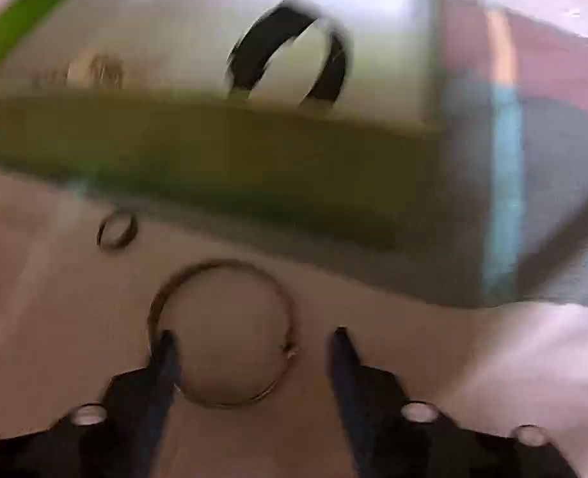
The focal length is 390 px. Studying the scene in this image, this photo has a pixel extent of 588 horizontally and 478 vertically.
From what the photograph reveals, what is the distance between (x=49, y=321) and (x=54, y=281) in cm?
2.0

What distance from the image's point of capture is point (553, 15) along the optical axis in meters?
0.26

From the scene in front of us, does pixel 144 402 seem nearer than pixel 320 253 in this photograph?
Yes

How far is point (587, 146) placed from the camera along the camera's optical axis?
0.19 metres

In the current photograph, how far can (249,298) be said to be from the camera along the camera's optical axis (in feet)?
0.51

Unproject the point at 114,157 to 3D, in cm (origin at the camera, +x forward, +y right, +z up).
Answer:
(15.8, -7.8, 3.6)

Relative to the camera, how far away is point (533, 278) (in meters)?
0.15

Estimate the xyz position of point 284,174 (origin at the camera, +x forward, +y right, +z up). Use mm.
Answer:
(136, -3, 22)

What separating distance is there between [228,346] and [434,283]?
87mm

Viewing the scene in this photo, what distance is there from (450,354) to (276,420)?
7.1cm

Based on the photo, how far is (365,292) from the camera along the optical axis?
155mm

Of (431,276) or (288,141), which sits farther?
(431,276)

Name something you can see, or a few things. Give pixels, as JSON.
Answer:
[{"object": "thin metal bangle", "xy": [222, 333]}]

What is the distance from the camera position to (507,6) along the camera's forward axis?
0.27 m

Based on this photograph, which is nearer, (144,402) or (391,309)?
(144,402)

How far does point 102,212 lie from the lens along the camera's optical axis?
17.9cm

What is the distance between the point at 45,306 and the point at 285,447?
0.411 ft

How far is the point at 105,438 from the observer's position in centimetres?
6.7
